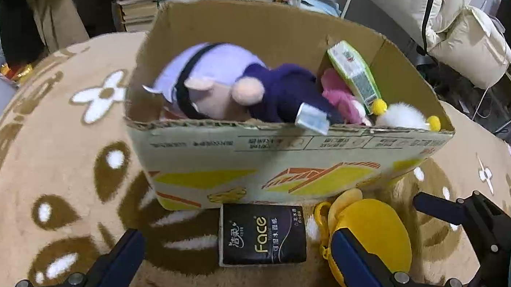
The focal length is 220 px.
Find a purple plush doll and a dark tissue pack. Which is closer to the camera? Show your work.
Purple plush doll: pixel (273, 95), depth ≈ 8.5 cm
Dark tissue pack: pixel (256, 234), depth ≈ 15.4 cm
Depths: 8.5 < 15.4
Answer: purple plush doll
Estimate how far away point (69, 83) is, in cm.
24.3
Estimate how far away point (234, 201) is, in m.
0.17
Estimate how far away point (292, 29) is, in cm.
18.5
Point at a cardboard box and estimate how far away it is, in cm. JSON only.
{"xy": [196, 164], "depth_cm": 11.1}
